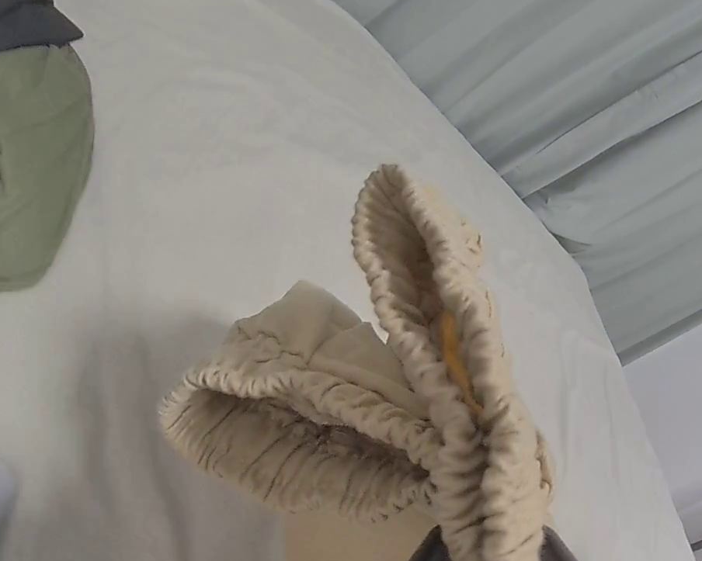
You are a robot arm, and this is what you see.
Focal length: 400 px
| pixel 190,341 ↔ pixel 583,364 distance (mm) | 807 |
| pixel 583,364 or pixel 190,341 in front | pixel 190,341 |
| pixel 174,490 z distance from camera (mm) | 188 |
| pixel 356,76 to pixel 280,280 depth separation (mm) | 396 |
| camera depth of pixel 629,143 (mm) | 1107 |
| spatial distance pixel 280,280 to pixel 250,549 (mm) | 187 |
